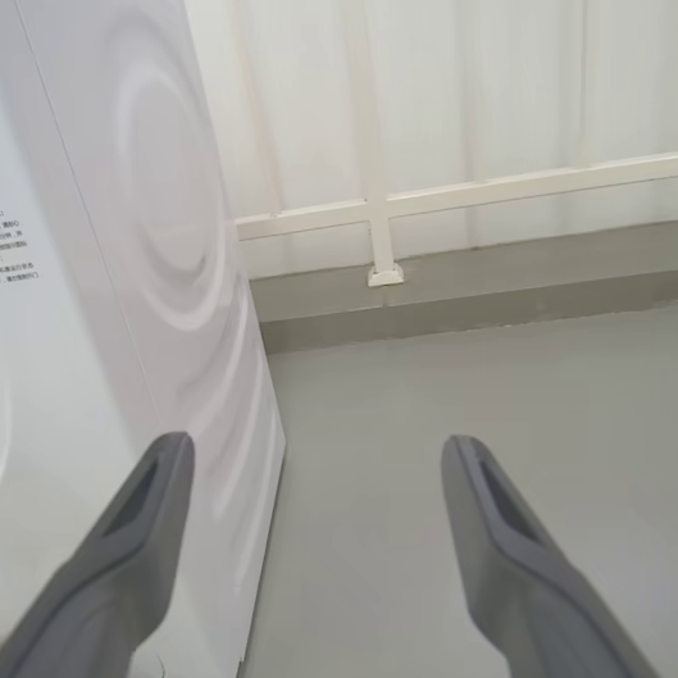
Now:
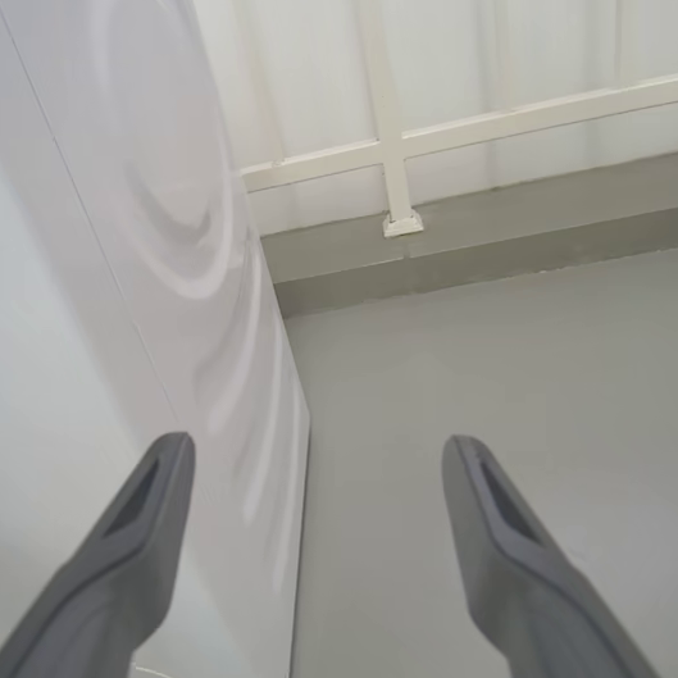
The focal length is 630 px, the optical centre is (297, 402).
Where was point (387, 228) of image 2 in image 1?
[371, 278]
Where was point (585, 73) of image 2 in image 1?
[555, 152]
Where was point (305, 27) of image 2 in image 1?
[308, 97]
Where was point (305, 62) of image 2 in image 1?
[307, 126]
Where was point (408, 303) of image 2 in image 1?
[386, 346]
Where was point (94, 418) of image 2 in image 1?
[97, 415]
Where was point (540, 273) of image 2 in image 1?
[506, 327]
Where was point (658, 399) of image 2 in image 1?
[593, 443]
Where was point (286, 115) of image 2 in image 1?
[287, 172]
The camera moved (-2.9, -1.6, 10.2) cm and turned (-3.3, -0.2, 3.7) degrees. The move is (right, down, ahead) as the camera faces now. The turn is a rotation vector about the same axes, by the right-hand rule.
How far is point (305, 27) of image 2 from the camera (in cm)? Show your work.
Match in image 1: (308, 97)
Lens distortion: small
With the camera's turn undone = (308, 97) rotated by (3.3, 0.2, -3.7) degrees = (289, 51)
Shift in y = 51 − 27 = 24 px
Pixels from centre = 51 − 402 = -351 px
Depth = (focal length × move down − pixels from centre × move ahead) / shift = (630 × (-1.6) − (-351) × 10.2) / 24 = (-1008 − (-3580.2)) / 24 = 2572.2 / 24 = 107.2 cm
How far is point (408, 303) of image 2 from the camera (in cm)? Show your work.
Match in image 1: (386, 346)
Lens distortion: small
With the camera's turn undone = (386, 346) rotated by (3.3, 0.2, -3.7) degrees = (384, 303)
Shift in x = 384 − 408 = -24 px
Pixels from centre = 384 − 297 = 87 px
Depth = (focal length × move right − pixels from centre × move ahead) / shift = (630 × (-2.9) − 87 × 10.2) / (-24) = (-1827 − 887.4) / (-24) = -2714.4 / (-24) = 113.1 cm
